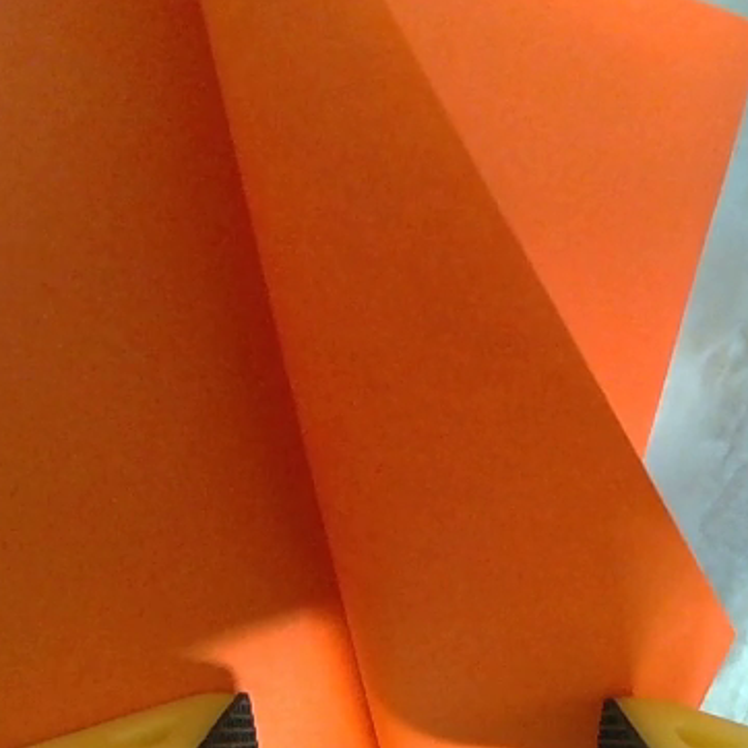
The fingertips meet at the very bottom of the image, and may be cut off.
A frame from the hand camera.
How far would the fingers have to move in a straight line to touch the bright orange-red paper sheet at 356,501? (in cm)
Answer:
Approx. 3 cm
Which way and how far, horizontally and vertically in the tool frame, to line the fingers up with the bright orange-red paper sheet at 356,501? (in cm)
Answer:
Left 1 cm, up 3 cm
